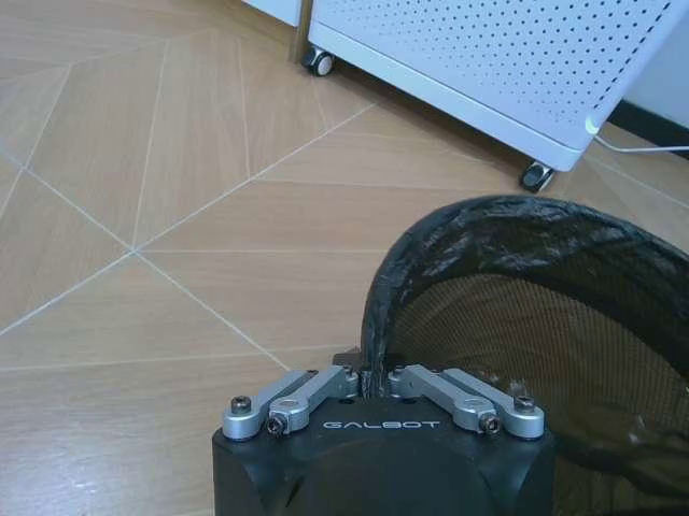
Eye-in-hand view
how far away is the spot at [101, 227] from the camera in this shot Approximately 50.8 centimetres.
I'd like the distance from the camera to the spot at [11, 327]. Around 40.6 centimetres.
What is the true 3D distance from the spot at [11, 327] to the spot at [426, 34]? It's about 71.5 centimetres.
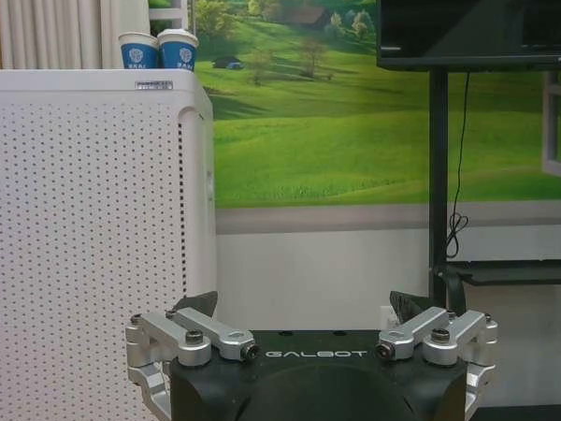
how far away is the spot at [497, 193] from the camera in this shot Approximately 122.2 centimetres.
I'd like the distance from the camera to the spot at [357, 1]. Around 117.6 centimetres.
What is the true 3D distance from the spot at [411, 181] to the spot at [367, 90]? It's about 33.3 centimetres.
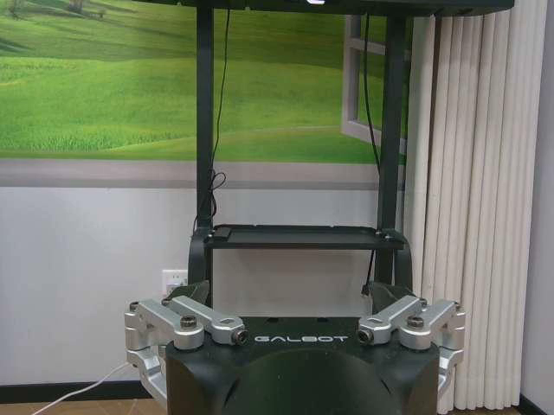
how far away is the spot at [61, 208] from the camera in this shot Approximately 101.9 centimetres.
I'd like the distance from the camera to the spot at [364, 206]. Around 110.2 centimetres.
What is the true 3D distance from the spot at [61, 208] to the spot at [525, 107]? It's about 139.3 centimetres.
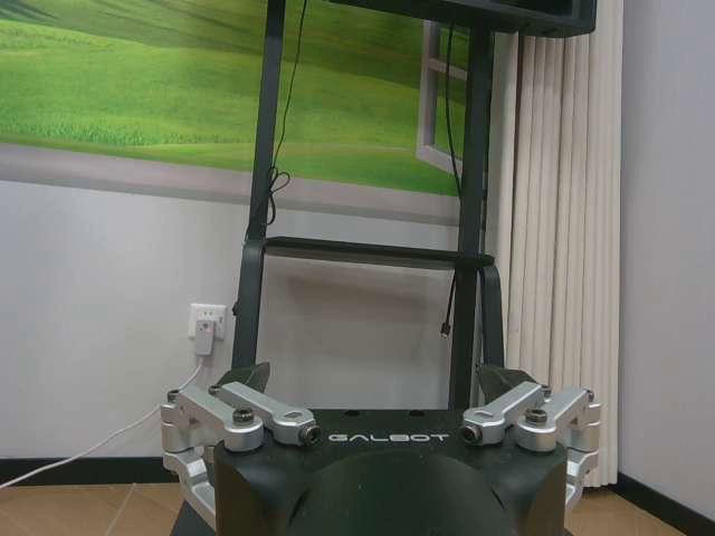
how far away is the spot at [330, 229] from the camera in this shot Approximately 115.5 centimetres.
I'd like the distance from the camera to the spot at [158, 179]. Around 106.1 centimetres.
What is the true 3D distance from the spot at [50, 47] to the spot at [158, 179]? It's about 38.4 centimetres.
